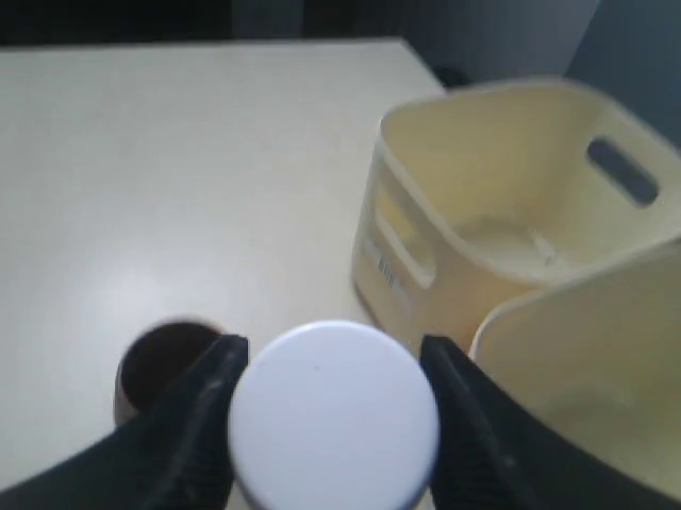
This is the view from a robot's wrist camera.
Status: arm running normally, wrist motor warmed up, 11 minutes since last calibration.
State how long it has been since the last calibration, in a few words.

11 minutes

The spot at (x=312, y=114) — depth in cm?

64.9

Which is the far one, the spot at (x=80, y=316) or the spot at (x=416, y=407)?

spot at (x=80, y=316)

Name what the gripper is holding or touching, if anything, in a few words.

a white, round object

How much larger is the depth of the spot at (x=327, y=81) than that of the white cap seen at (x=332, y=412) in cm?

62.7

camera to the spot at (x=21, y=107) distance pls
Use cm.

56.3

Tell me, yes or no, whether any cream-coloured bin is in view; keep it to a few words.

Yes

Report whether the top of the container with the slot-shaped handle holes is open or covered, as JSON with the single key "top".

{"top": "open"}

